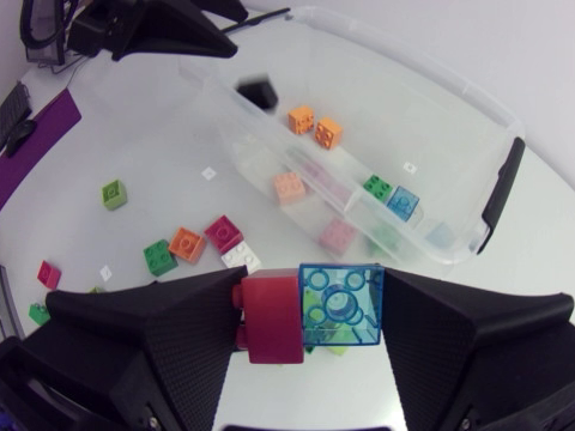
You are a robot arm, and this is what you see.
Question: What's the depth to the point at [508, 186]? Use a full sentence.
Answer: The camera depth at the point at [508, 186] is 5.2 inches.

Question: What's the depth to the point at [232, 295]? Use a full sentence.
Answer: The camera depth at the point at [232, 295] is 3.9 inches.

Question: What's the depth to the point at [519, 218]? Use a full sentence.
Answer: The camera depth at the point at [519, 218] is 12.4 inches.

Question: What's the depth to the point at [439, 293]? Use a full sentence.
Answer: The camera depth at the point at [439, 293] is 2.5 inches.

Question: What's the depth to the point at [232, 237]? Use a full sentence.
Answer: The camera depth at the point at [232, 237] is 11.9 inches.

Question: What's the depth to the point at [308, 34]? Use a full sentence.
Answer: The camera depth at the point at [308, 34] is 11.0 inches.

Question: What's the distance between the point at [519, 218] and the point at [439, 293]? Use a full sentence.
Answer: A string stretched from the point at [519, 218] to the point at [439, 293] would measure 16.1 inches.

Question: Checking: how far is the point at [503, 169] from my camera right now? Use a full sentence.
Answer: By my estimate, the point at [503, 169] is 5.5 inches from the camera.

